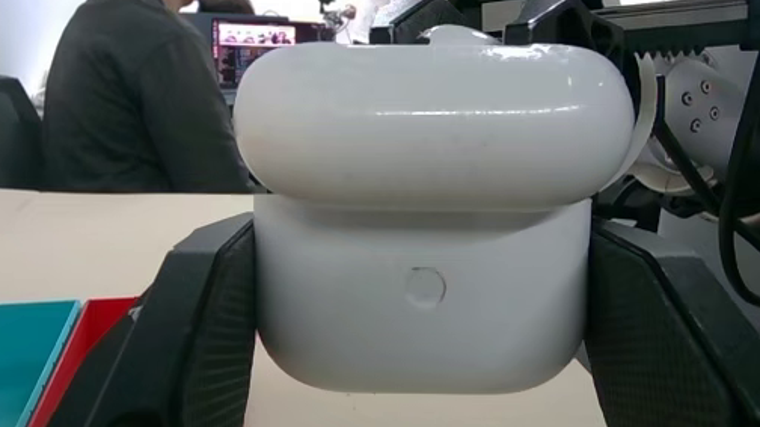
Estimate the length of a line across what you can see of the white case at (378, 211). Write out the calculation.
True size ~ 5.0 cm
Edge pixels: (255, 211), (590, 211)
Size in pixels = 590 - 255 = 335 px
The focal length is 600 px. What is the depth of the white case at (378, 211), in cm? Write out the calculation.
Distance from the camera = focal length * true size / size in pixels = 600 * 5.0 / 335 = 9.0 cm
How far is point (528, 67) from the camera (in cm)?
7.6
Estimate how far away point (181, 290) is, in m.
0.072
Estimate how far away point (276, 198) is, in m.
0.087
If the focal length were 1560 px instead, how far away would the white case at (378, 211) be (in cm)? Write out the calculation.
Distance from the camera = focal length * true size / size in pixels = 1560 * 5.0 / 335 = 23.3 cm
